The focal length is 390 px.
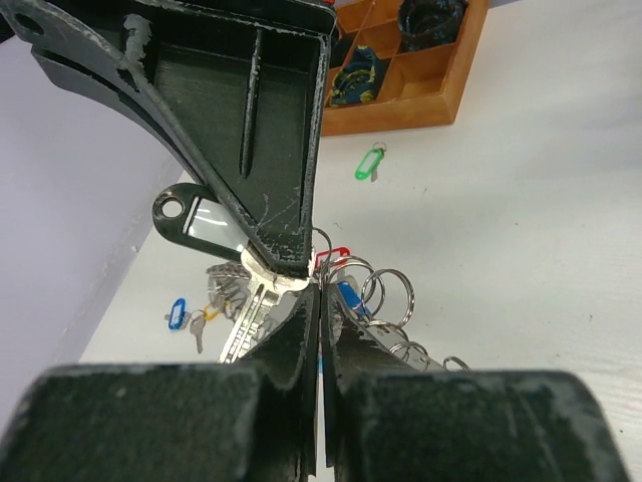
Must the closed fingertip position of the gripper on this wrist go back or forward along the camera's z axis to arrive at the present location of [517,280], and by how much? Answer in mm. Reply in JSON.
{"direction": "forward", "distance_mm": 197}

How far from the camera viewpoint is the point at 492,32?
528 mm

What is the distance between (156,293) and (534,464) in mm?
629

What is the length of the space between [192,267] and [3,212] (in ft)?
0.877

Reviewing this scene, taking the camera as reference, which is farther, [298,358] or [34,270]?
[34,270]

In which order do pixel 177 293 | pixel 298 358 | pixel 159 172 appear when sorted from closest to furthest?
1. pixel 298 358
2. pixel 177 293
3. pixel 159 172

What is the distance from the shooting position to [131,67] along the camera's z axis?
0.386 feet

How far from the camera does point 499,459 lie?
2.9 cm

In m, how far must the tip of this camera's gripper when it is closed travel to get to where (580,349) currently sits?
0.254

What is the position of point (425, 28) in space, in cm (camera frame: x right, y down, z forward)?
(12.9, -27.6, 50.7)

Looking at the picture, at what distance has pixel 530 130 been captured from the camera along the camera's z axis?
42.0cm

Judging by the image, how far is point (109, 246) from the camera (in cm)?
66.5

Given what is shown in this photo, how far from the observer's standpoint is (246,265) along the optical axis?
0.130m

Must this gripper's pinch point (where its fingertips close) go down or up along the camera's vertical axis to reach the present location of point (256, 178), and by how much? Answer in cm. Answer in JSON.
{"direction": "up", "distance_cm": 4.0}

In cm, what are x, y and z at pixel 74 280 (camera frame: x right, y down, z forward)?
(-40.3, 6.4, 62.0)

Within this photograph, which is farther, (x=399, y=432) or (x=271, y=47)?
(x=271, y=47)

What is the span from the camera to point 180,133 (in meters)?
0.124

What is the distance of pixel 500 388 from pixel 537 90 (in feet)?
1.644

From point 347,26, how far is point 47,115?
0.498 m

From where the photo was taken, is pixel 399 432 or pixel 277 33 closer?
pixel 399 432

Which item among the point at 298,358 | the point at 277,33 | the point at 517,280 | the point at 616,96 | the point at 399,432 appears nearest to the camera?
the point at 399,432

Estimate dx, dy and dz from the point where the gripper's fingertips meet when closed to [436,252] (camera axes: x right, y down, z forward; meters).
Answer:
(0.114, -0.007, 0.250)

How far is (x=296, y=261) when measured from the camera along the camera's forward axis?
13.0cm

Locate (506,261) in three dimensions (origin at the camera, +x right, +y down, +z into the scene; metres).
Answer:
(0.165, 0.020, 0.359)

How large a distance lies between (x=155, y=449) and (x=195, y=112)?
0.121m

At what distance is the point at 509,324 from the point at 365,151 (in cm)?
29.4

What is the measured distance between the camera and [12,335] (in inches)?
21.76
